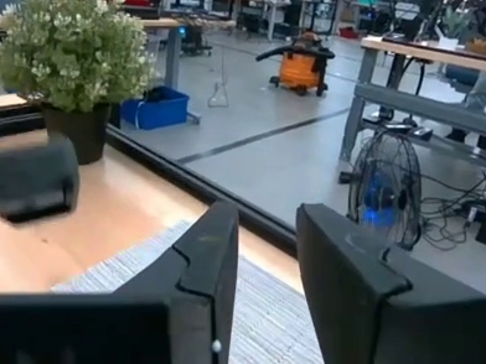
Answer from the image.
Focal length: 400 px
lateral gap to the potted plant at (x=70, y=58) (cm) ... 17.5 left
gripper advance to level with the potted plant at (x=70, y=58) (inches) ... 12.8
